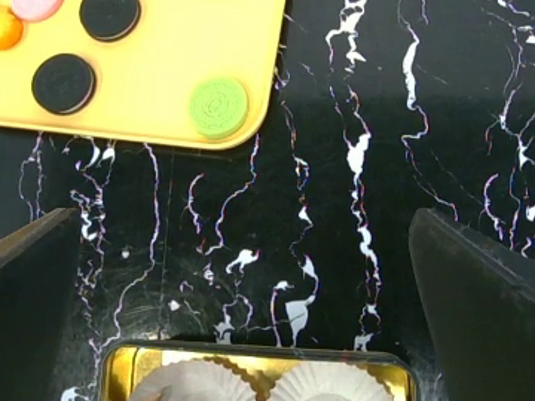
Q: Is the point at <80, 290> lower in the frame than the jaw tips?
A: yes
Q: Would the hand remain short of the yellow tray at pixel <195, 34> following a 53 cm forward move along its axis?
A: no
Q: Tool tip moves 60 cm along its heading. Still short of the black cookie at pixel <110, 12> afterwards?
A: no
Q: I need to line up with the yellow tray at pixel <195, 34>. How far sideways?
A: 3.7 cm to the left
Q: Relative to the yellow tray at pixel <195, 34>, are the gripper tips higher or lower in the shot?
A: lower
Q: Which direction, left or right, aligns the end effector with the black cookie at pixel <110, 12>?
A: left
